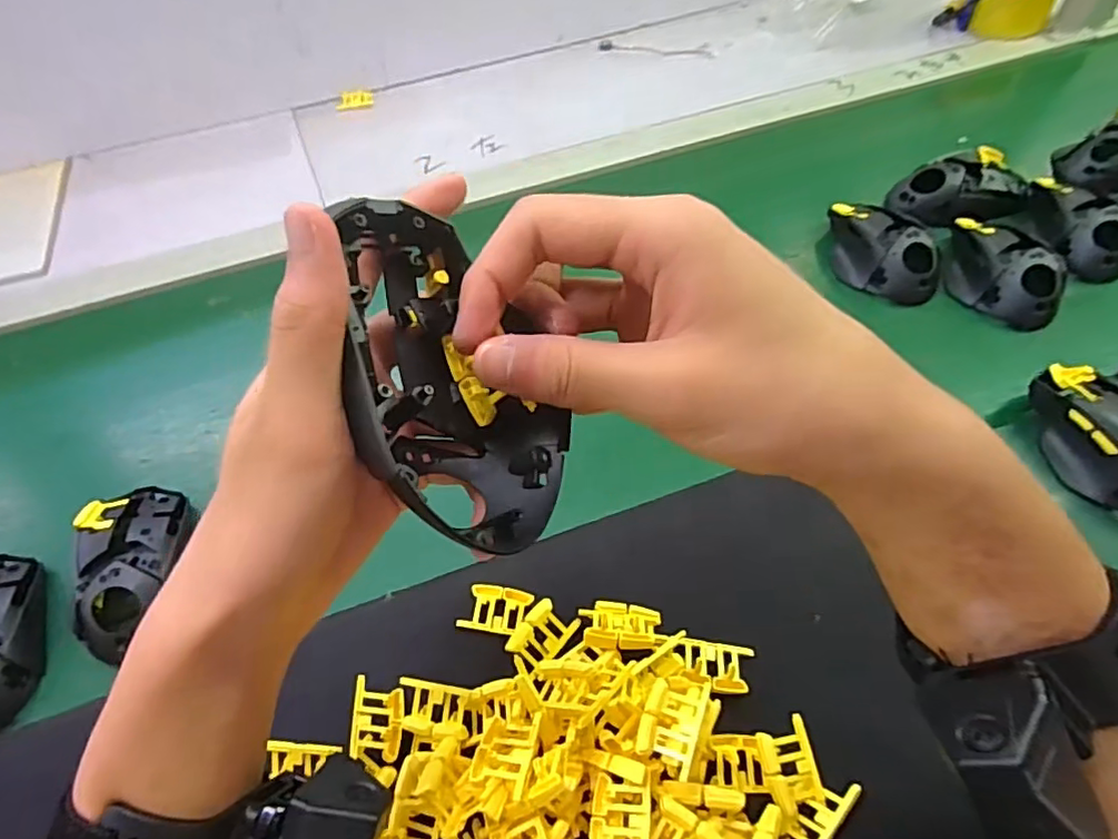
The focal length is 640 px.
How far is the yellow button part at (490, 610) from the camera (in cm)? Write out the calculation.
Edge pixels: (470, 588), (534, 603)
Actual size ≈ 3.8 cm
Size in the image = √((534 - 470)² + (603 - 588)²) = 66 px
Depth = focal length · actual size / size in the image = 640 · 3.8 / 66 = 36.8 cm
